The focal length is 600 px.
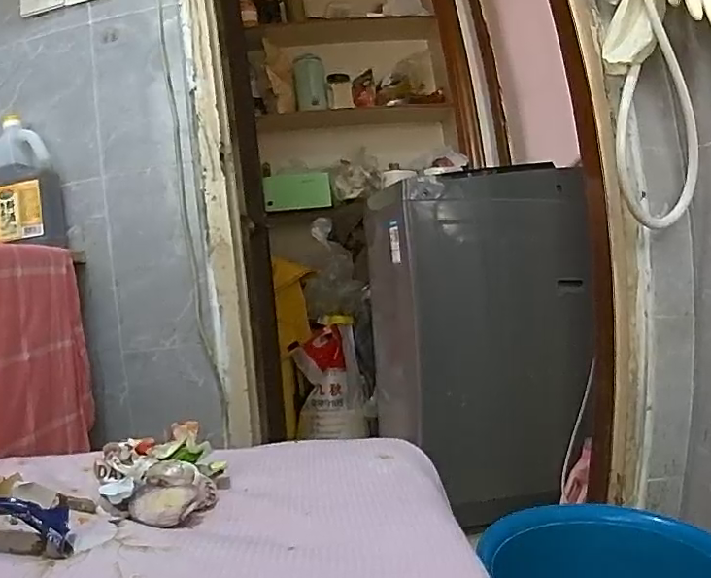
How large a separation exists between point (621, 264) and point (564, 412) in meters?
0.489

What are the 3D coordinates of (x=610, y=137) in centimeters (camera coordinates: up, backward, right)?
(28.7, -98.8, 46.4)

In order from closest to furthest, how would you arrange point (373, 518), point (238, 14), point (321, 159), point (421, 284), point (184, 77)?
point (373, 518), point (184, 77), point (421, 284), point (238, 14), point (321, 159)

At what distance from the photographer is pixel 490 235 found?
1.337 metres

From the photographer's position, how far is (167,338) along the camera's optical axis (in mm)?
925

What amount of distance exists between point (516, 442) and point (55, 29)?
4.246 feet

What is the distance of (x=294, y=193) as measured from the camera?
204.1 cm

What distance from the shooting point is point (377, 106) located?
220.3 cm

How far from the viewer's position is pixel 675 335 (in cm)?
97.8

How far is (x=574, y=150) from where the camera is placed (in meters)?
1.514

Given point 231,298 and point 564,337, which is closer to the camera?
point 231,298

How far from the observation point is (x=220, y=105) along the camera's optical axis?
3.132ft

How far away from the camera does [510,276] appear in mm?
1345

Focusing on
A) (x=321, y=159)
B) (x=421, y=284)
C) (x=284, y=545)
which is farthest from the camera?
(x=321, y=159)

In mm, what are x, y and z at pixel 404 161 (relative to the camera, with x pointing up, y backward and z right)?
(492, -2275, 200)

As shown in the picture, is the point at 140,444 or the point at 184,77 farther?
the point at 184,77

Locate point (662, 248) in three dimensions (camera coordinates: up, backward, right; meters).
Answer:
(0.099, -0.976, 0.555)

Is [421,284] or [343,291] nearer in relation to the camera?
[421,284]

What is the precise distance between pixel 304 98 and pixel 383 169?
1.296ft

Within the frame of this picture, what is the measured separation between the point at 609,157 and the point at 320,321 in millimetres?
1178

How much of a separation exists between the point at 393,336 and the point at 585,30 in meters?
0.895

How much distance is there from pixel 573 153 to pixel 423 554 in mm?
1436

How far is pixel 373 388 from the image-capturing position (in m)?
1.891
